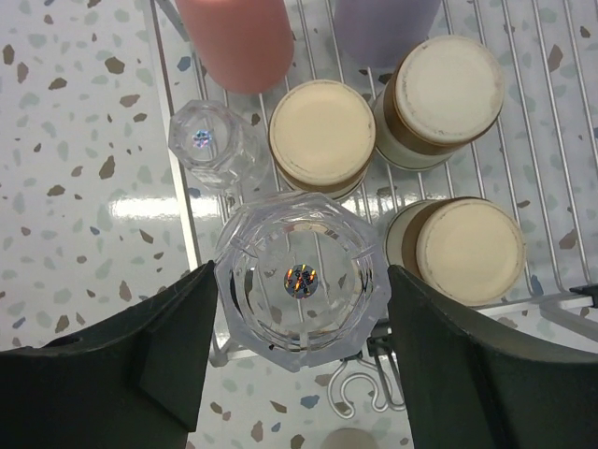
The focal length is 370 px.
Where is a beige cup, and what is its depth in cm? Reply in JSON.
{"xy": [439, 103], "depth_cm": 21.8}
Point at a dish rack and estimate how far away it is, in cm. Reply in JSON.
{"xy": [533, 166], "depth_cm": 33.9}
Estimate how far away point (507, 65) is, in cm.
33.9
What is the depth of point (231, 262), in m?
0.13
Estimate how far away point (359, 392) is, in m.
0.35
